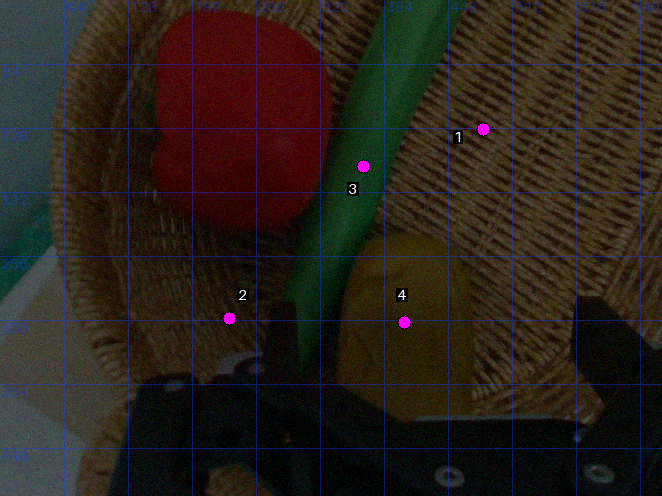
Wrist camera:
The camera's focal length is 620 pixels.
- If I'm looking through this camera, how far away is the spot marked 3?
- 10 inches
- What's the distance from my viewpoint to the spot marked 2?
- 10 inches
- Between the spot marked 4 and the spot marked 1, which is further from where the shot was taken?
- the spot marked 1
